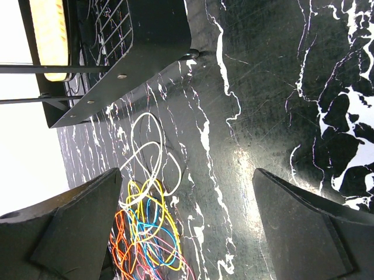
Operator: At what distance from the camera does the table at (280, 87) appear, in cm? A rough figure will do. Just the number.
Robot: 15
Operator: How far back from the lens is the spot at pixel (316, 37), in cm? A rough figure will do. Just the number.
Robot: 13
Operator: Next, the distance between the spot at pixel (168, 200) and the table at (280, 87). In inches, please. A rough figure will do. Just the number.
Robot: 8
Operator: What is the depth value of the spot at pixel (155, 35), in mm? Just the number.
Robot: 156
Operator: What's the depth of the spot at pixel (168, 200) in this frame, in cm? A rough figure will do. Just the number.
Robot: 28
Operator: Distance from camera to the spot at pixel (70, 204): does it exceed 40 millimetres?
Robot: Yes.
